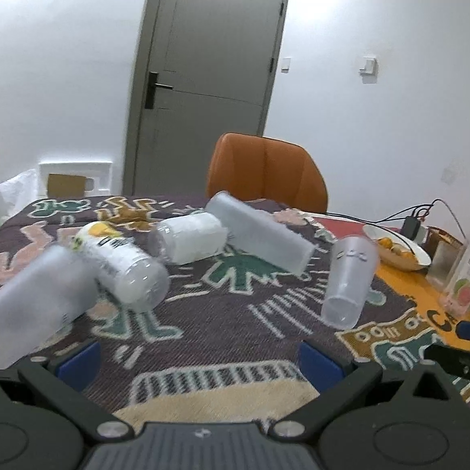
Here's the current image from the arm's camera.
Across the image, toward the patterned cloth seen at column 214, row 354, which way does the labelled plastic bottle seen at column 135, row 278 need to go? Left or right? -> right
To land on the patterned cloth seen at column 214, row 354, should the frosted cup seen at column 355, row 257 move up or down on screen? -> down
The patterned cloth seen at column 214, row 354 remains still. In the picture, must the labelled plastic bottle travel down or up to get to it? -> down
